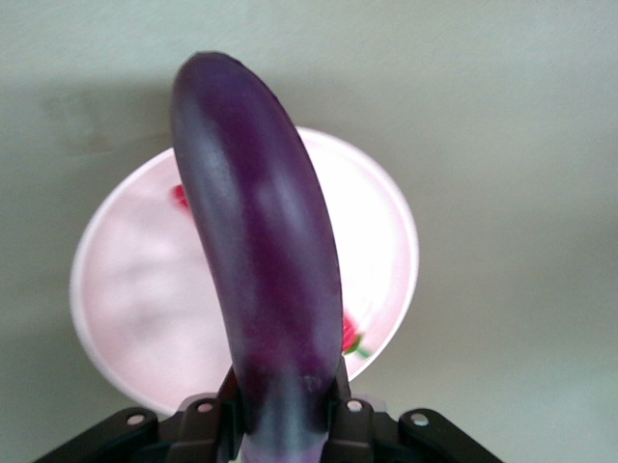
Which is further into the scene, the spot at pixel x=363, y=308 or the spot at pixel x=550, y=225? spot at pixel x=550, y=225
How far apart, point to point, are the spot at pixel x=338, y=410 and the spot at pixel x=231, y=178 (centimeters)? 7.7
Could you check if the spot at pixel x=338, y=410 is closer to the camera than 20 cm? Yes.
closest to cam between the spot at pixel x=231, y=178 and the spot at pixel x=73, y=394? spot at pixel x=231, y=178
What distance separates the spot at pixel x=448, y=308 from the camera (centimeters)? 30.7
